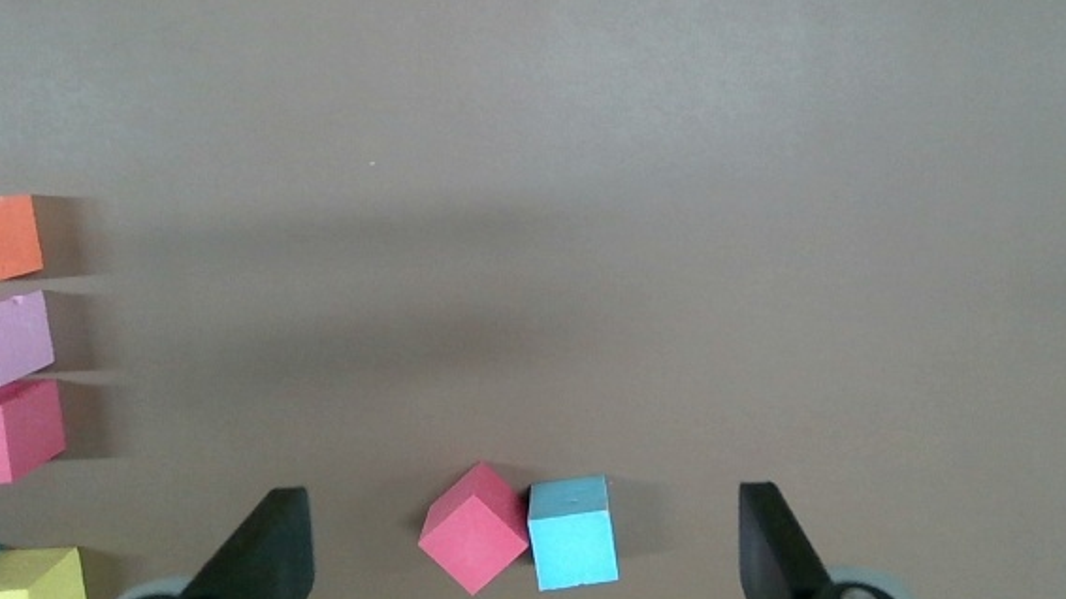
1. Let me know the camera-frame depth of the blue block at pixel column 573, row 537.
About 21.7 inches.
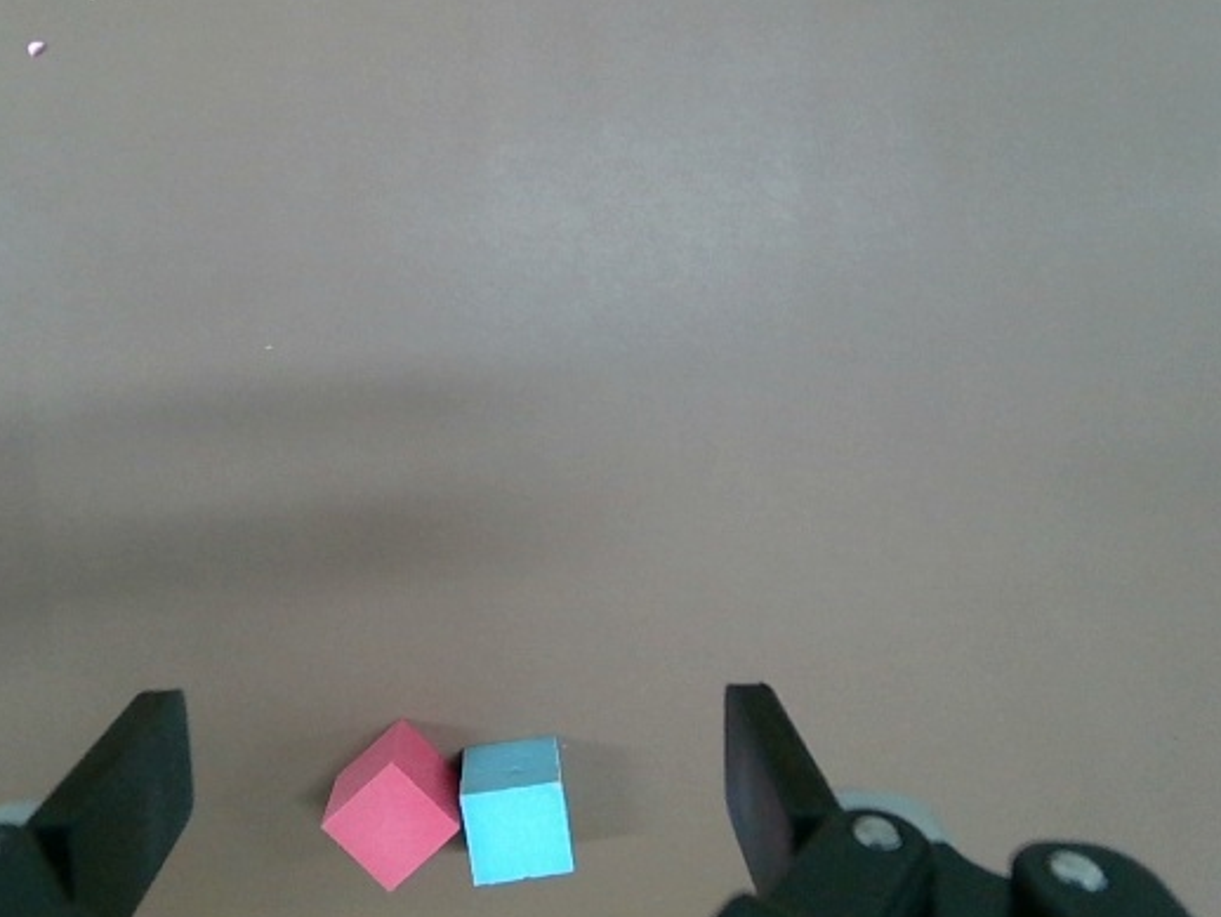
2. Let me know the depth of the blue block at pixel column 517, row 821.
About 21.5 inches.
